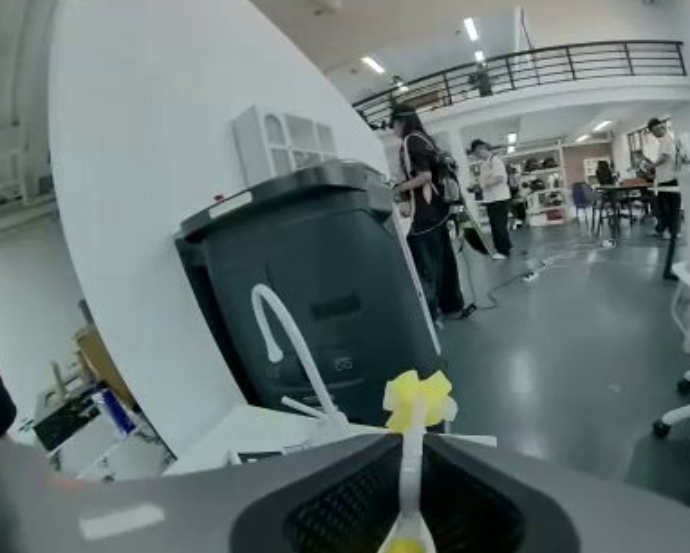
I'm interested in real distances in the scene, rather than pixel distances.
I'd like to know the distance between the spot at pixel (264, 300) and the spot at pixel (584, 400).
1.249 meters
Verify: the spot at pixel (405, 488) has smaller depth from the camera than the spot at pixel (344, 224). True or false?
true
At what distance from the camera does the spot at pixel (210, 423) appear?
0.704 meters
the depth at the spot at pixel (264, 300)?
0.709 meters
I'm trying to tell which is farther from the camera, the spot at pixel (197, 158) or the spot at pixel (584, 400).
the spot at pixel (197, 158)
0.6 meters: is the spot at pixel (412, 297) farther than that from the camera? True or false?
true
